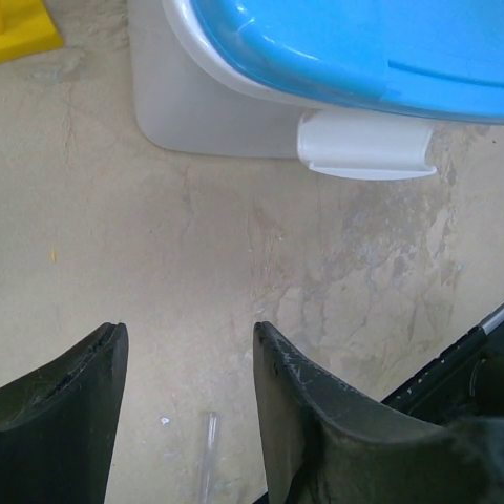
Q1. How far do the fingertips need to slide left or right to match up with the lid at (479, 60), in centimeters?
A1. 13 cm right.

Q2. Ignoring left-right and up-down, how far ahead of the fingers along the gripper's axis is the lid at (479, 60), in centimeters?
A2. About 12 cm.

